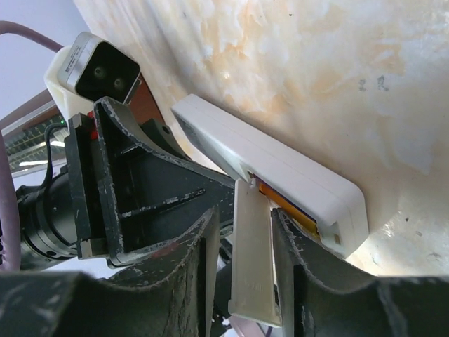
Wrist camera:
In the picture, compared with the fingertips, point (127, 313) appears lower.
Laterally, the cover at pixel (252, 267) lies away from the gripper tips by 0.3 centimetres to the right.
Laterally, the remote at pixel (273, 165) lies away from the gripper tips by 1.2 centimetres to the right.
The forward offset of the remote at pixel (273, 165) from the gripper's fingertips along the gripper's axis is 0.8 centimetres.
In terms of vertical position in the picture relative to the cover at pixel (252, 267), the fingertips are further up.
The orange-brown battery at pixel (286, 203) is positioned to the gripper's right.
